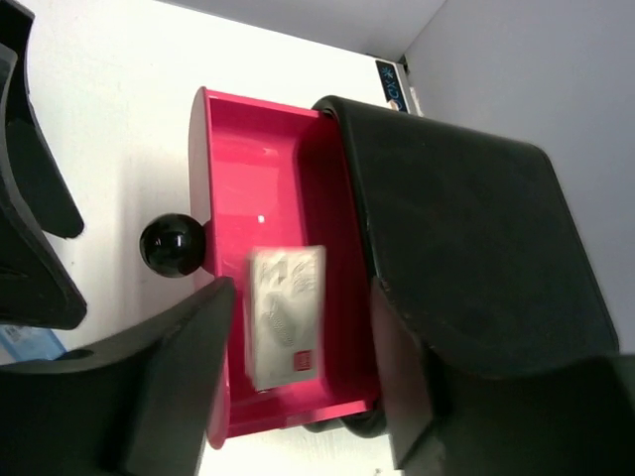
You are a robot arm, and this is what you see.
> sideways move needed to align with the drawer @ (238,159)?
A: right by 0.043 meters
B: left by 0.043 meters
B
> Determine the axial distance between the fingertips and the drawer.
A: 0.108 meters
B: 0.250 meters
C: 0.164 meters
A
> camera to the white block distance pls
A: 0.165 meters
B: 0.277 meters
A
